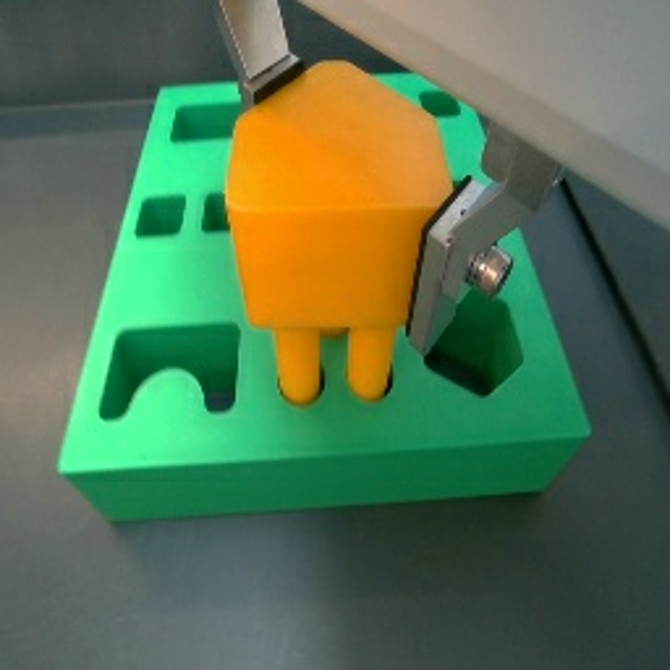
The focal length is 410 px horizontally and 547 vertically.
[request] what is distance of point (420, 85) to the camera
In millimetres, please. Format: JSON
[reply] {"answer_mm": 304}
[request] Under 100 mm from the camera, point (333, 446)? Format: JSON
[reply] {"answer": false}
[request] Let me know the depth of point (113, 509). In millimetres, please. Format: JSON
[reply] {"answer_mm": 199}
